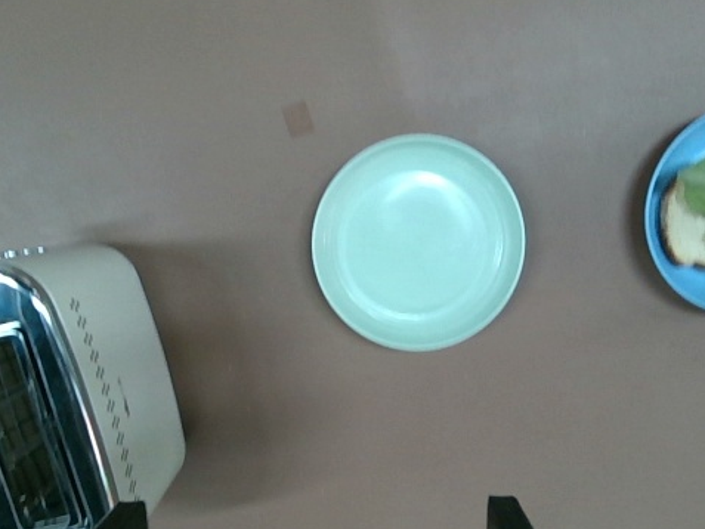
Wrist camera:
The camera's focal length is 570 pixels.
Relative to where the jaws point in the wrist view, the toaster is 0.6 inches up.
With respect to the fingers, the toaster is located on the left.
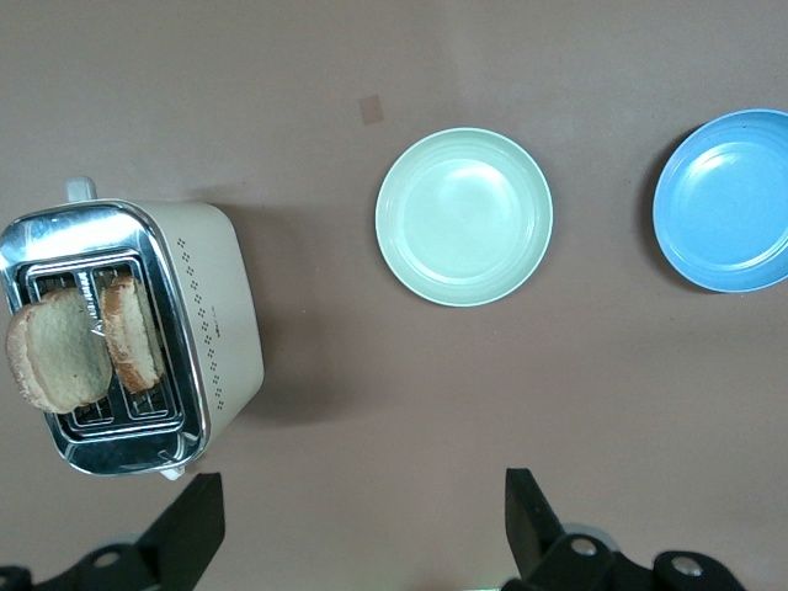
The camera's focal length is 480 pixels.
Relative to where the jaws point in the wrist view, the plate at (463, 214) is 5.0 inches up.
With respect to the fingers, the toaster is located on the left.
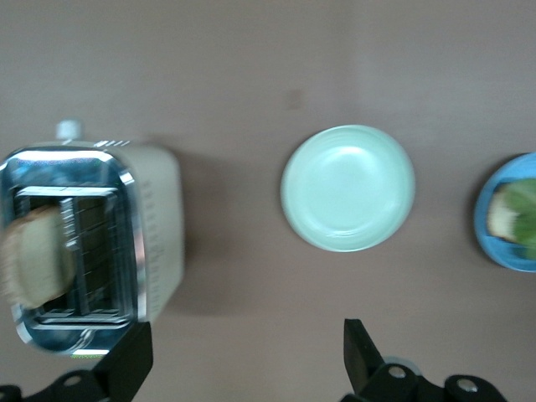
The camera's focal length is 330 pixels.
Relative to where the jaws point in the wrist view, the toaster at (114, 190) is 2.4 inches up.
With respect to the fingers, the toaster is located on the left.
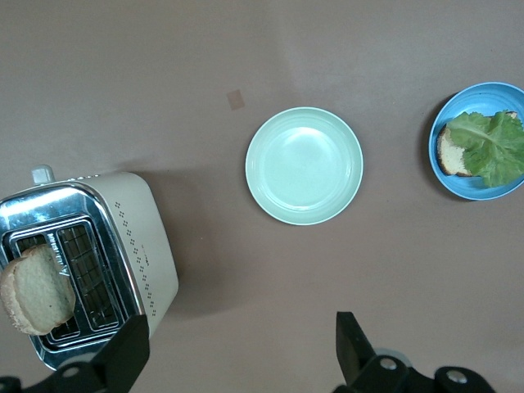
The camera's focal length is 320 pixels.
Relative to where the jaws point in the wrist view, the plate at (304, 161) is 3.7 inches up.
With respect to the fingers, the plate at (304, 161) is located on the right.
